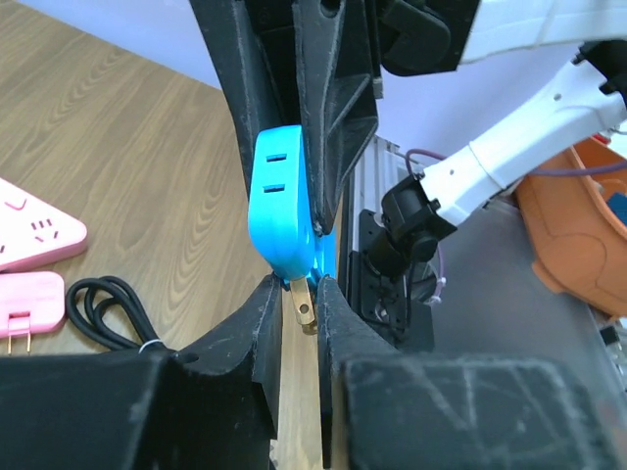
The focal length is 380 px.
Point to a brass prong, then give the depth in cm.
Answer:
[301, 305], 13.6 cm

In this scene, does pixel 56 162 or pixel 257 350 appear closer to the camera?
pixel 257 350

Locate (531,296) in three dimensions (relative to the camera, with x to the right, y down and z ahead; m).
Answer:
(0.384, 0.099, 0.679)

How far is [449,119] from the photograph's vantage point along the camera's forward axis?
28.44 inches

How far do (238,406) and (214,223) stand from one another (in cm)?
44.5

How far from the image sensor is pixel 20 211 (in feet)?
1.16

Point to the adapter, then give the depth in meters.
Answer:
(279, 196), 0.124 meters

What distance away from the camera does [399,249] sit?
1.587ft

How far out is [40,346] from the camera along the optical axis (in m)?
0.33

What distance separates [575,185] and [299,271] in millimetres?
738

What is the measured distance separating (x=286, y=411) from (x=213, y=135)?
0.41 metres

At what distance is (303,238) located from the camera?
12.6 cm

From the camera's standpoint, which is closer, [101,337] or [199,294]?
[101,337]

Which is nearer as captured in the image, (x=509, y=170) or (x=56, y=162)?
(x=509, y=170)

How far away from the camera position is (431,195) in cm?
43.8

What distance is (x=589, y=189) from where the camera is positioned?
2.144 feet

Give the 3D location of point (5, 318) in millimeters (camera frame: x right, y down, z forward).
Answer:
(-260, 65, 317)

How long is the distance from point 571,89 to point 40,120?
1.940 feet

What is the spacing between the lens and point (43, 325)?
328 millimetres
